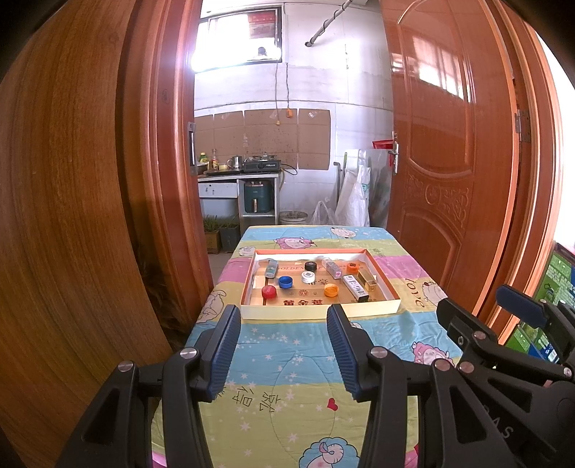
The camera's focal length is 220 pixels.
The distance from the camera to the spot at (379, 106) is 201 cm.
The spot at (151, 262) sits 31 cm from the camera.
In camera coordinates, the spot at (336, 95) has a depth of 200 cm.
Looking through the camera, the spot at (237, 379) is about 25 cm away.
